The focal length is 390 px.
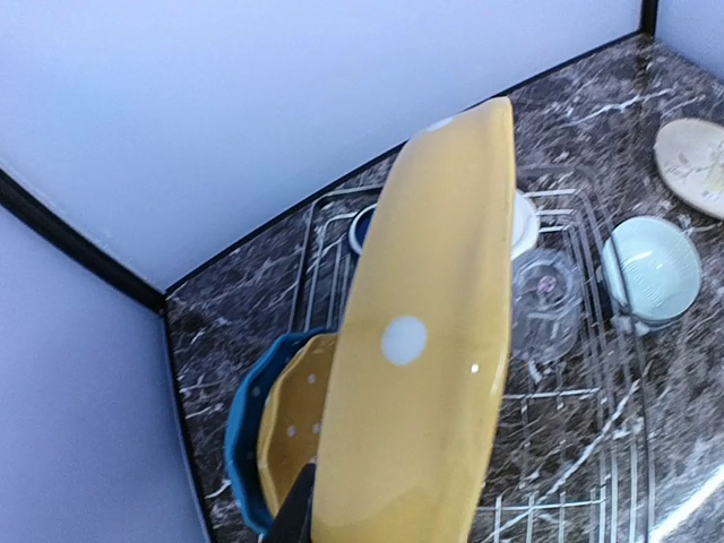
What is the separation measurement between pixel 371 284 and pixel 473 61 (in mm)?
628

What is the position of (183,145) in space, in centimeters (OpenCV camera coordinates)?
(-23.4, -17.6, 48.5)

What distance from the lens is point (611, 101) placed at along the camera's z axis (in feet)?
1.651

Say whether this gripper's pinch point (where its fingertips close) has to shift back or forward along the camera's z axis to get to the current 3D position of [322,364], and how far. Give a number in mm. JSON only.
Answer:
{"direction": "forward", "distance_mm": 202}

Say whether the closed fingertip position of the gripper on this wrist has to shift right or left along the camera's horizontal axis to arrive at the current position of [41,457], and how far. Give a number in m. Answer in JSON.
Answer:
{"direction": "left", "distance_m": 0.322}

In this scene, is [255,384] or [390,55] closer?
[255,384]

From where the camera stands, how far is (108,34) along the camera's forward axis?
0.333 metres

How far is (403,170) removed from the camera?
0.249 ft

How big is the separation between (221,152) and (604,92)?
0.634 metres

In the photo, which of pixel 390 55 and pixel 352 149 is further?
pixel 352 149

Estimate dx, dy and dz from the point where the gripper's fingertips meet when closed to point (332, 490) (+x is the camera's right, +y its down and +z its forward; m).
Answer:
(-0.006, -0.018, -0.035)

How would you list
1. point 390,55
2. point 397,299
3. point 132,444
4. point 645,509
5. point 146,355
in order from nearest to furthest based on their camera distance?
point 397,299, point 645,509, point 132,444, point 390,55, point 146,355

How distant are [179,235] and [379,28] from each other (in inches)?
17.39

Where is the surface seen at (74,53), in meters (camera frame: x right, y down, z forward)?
(-0.332, -0.261, 0.328)

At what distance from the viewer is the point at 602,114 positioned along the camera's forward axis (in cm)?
49.6

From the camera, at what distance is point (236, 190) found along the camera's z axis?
1.885 feet

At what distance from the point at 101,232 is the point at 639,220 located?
716 mm

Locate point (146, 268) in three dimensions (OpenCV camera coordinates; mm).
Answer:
(-356, -7, 607)

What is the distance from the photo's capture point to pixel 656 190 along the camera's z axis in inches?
15.94

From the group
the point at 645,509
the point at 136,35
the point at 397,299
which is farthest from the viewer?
the point at 136,35

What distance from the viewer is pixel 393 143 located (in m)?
0.619

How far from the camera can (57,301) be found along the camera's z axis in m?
0.423

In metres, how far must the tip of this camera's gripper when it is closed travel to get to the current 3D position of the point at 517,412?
0.320

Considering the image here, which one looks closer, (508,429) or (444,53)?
(508,429)

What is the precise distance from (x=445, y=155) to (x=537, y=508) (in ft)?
0.294

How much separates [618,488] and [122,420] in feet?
1.918

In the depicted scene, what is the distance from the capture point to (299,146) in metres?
0.561
